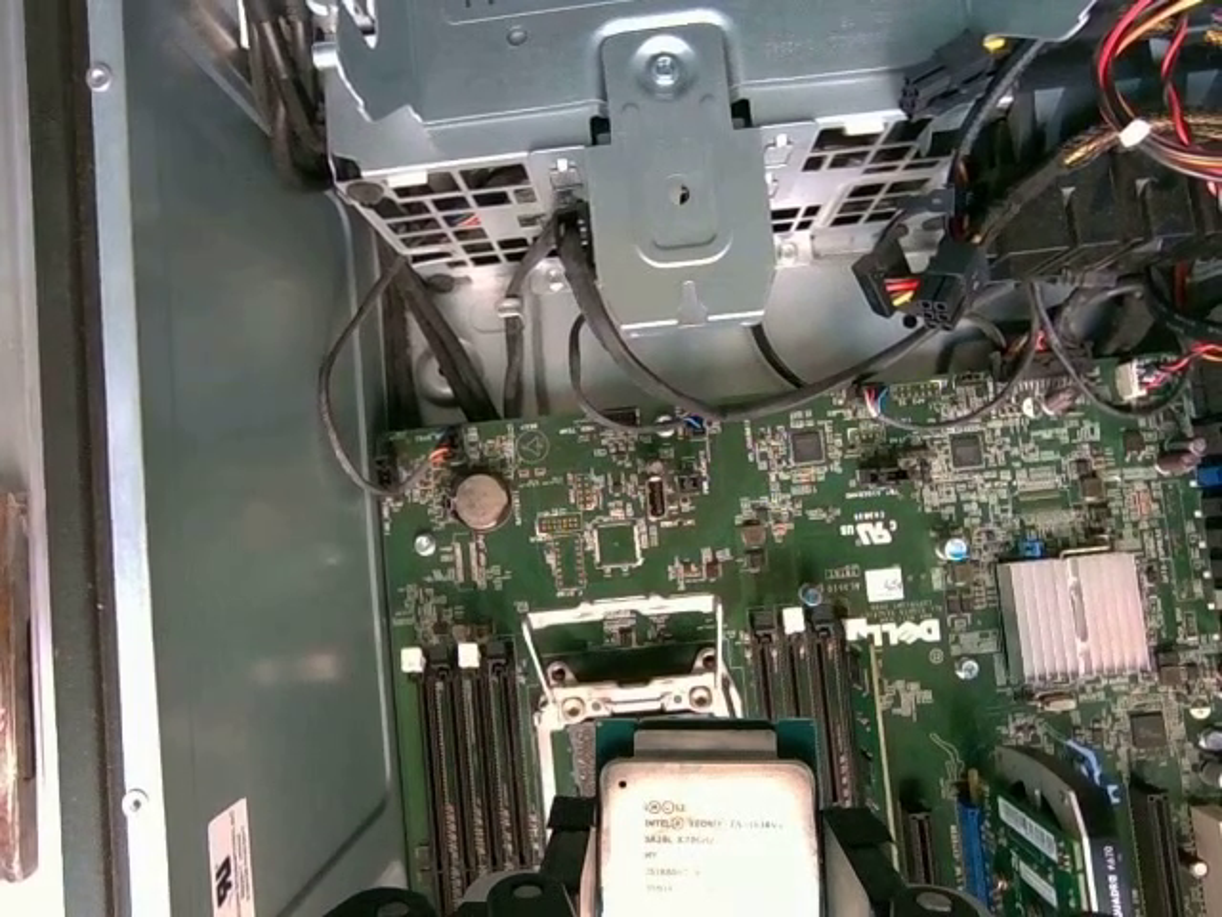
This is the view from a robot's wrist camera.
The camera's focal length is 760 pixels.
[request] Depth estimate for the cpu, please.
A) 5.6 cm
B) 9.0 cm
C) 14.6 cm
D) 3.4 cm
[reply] C)
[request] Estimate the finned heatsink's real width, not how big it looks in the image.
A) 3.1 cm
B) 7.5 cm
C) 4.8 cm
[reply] C)
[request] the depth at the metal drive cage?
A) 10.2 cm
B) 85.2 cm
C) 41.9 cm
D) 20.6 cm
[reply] D)
